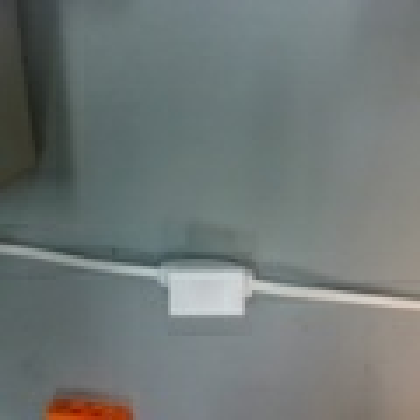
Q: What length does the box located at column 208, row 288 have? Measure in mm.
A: Approximately 47 mm
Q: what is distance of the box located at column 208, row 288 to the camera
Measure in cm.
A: Approximately 30.9 cm
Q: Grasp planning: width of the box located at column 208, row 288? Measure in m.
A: Approximately 0.033 m
